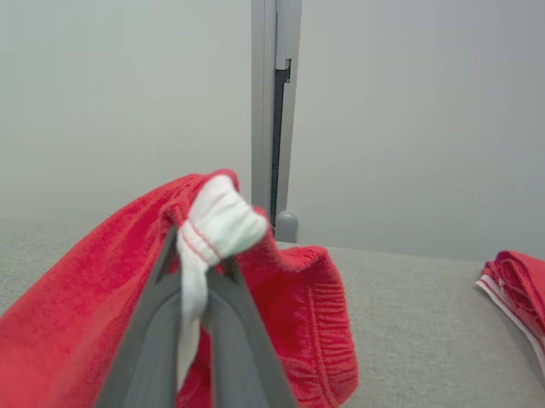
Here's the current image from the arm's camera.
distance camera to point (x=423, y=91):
519 mm
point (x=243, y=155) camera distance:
595 mm
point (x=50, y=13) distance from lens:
503 mm
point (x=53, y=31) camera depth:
517 mm
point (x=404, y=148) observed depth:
561 mm
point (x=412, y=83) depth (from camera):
516 mm
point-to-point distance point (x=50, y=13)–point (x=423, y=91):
589 mm
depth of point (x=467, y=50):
491 mm
